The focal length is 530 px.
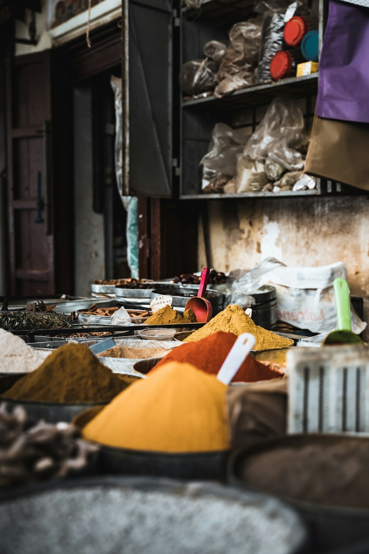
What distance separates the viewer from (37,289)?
4.09 meters

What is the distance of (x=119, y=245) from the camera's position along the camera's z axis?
4.45m

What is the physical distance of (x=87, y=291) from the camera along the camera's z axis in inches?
166

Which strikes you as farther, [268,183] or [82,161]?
[82,161]

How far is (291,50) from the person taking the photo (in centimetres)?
247

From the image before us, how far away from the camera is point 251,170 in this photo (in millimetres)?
2732

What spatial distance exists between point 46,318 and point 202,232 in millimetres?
2003

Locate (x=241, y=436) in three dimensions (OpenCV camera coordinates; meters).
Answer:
(0.07, 0.19, 0.63)

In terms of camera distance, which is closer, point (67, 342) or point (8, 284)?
point (67, 342)

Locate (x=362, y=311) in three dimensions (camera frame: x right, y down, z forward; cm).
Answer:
(85, 17, 254)

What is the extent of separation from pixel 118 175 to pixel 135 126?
0.82 meters

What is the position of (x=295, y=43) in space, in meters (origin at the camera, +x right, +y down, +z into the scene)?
(0.50, -1.05, 2.39)

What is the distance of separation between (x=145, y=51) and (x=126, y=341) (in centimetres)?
210

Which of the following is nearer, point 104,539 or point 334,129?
point 104,539

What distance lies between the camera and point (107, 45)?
11.8ft

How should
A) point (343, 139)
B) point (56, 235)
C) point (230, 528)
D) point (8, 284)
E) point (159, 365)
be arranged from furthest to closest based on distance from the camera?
point (8, 284) > point (56, 235) > point (343, 139) > point (159, 365) > point (230, 528)

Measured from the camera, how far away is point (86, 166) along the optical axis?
13.8 feet

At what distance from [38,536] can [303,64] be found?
91.5 inches

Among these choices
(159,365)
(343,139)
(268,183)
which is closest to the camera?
(159,365)

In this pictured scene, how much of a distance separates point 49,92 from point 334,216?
7.57ft

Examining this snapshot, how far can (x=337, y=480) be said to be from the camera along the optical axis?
0.54m

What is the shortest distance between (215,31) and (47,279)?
206cm

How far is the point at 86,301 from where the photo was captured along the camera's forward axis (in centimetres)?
210
